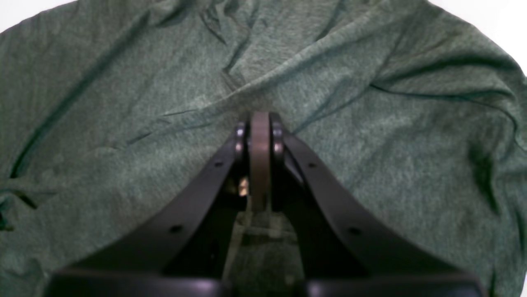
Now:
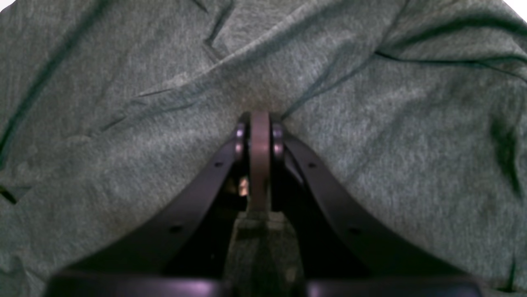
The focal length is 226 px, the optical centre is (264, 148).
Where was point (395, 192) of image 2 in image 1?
[385, 205]
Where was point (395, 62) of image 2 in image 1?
[386, 93]
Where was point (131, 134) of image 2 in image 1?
[154, 148]
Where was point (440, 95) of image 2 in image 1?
[424, 123]
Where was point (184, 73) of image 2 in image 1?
[203, 95]
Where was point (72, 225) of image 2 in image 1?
[95, 228]
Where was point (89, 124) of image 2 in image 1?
[114, 137]
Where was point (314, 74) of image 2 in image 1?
[317, 102]
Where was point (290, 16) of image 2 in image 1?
[299, 55]
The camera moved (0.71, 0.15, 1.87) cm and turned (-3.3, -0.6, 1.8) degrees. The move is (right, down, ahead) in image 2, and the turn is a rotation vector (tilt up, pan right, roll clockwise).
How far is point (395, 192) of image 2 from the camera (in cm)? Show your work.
In image 1: (385, 205)
Lens distortion: small
Without the rotation = (385, 205) rotated by (3.3, 0.6, -1.8) degrees = (388, 188)
Parallax in x = 388 − 395 = -7 px, too small to triangulate
Depth ≈ 12.4 cm
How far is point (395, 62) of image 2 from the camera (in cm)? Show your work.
In image 1: (386, 93)
Lens distortion: small
Without the rotation = (386, 93) rotated by (3.3, 0.6, -1.8) degrees = (389, 75)
Parallax in y = 75 − 62 = 13 px
Pixels from centre = 75 − 148 = -73 px
Depth = (focal length × move down − pixels from centre × move ahead) ÷ parallax = (226 × 0.15 − (-73) × 1.87) ÷ 13 = (33.9 − (-136.51)) ÷ 13 = 170.41 ÷ 13 = 13.1 cm
